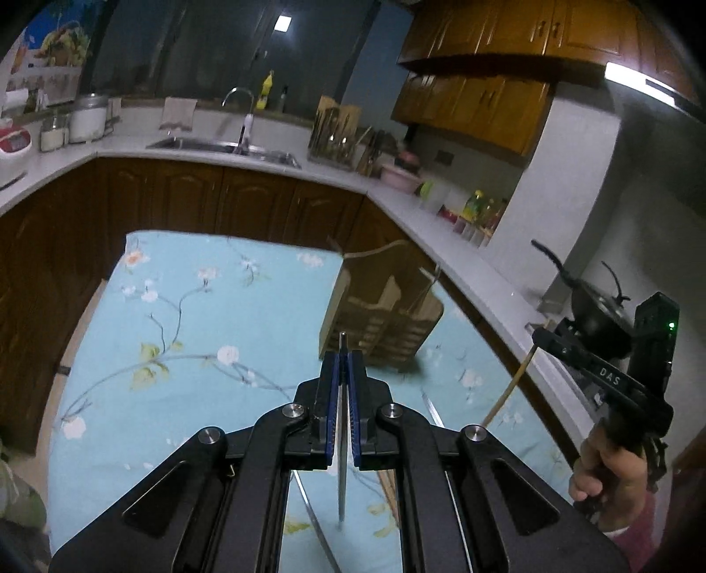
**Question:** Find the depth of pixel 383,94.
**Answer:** around 63.3 in

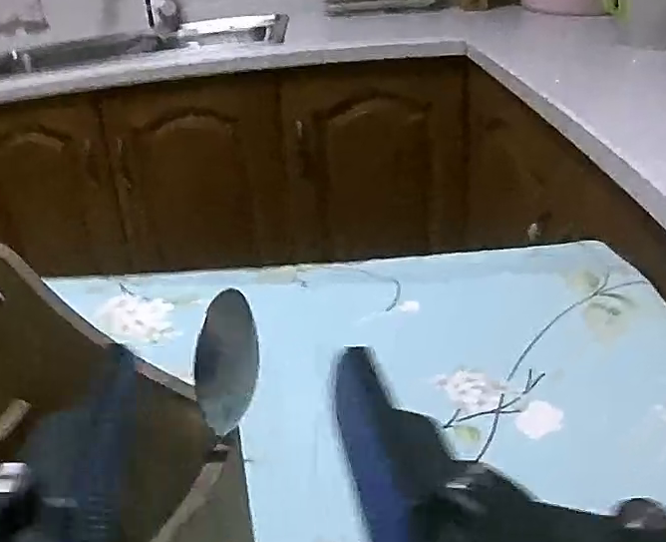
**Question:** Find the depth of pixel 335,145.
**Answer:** around 45.6 in

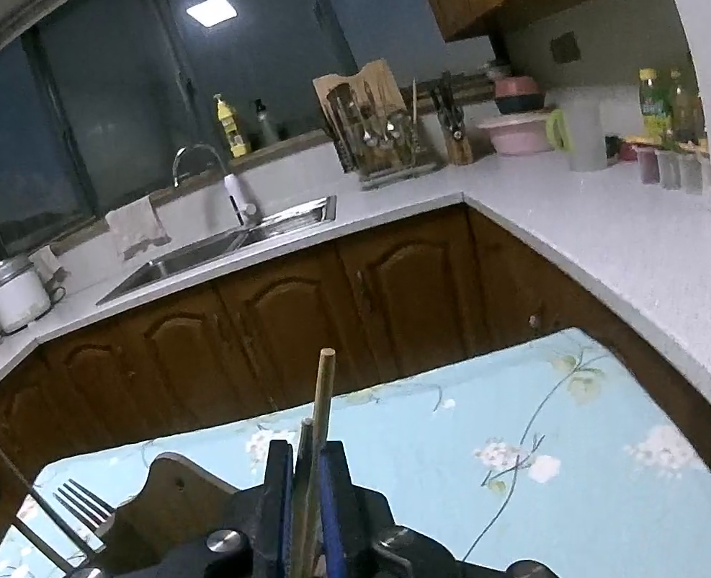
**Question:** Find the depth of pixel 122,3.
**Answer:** around 58.6 in

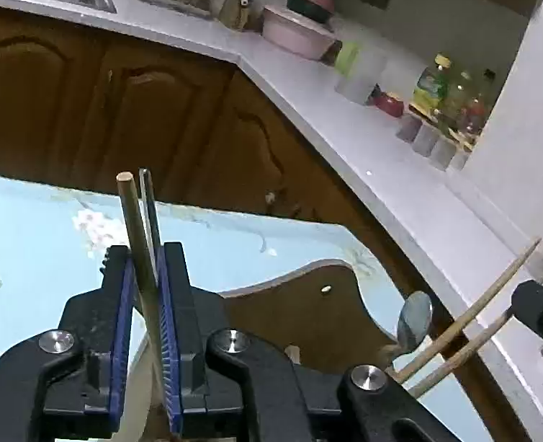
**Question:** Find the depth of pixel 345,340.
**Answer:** around 9.3 in

